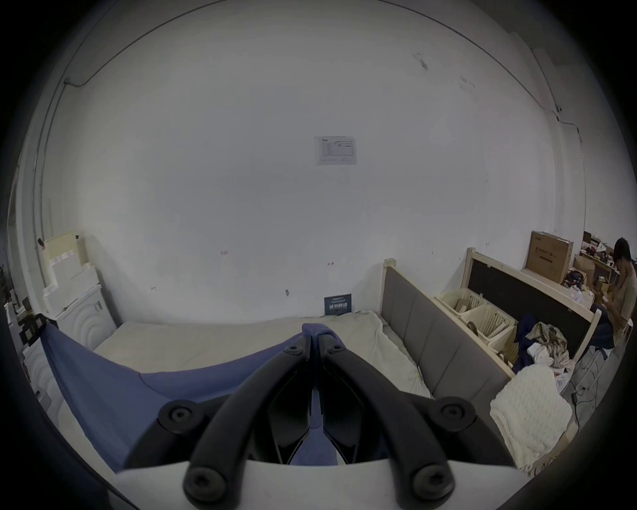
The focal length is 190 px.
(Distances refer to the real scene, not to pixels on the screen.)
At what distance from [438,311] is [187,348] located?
4.084 feet

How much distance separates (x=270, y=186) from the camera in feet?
3.051

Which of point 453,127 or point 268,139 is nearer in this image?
point 268,139

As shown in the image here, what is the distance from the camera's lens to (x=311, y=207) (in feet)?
3.252

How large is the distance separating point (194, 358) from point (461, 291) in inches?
77.21

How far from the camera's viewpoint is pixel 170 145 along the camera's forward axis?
756 mm

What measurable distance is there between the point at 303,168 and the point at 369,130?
448 millimetres

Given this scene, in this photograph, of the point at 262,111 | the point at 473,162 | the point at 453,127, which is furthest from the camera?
the point at 473,162

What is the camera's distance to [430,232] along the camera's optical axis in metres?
1.124

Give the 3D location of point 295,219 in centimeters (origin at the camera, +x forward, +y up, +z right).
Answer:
(99.8, 19.3, -12.4)

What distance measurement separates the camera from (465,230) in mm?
1160

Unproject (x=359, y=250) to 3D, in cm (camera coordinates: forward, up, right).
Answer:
(109.6, 2.8, 24.0)

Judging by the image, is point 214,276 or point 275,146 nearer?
point 275,146

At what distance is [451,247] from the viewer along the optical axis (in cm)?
118.1

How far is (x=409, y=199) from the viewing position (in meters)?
1.042

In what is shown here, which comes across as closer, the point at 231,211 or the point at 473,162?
the point at 231,211

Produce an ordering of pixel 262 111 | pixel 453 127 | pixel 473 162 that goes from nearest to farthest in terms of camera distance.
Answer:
pixel 262 111
pixel 453 127
pixel 473 162

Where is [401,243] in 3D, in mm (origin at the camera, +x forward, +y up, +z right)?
(1117, 76, 523)

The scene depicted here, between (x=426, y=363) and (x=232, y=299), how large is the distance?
1093 millimetres

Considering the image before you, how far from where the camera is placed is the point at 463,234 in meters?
1.168

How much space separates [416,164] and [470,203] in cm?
59.7

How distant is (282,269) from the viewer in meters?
1.069

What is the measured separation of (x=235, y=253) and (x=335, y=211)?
609 mm
